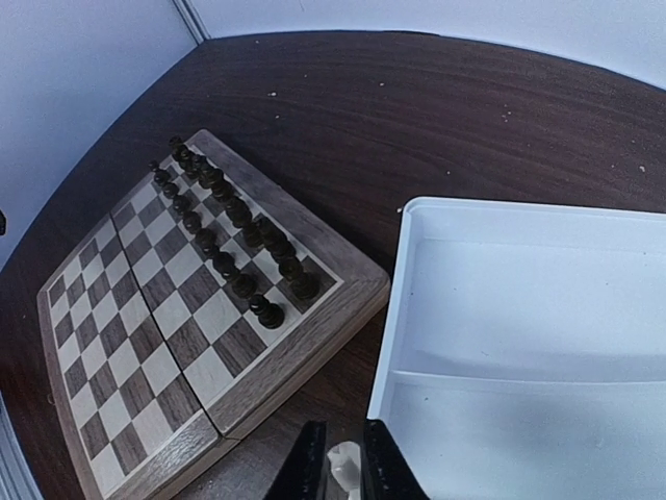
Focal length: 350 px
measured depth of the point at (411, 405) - 18.8cm
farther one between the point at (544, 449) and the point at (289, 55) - the point at (289, 55)
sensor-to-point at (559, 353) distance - 17.7cm
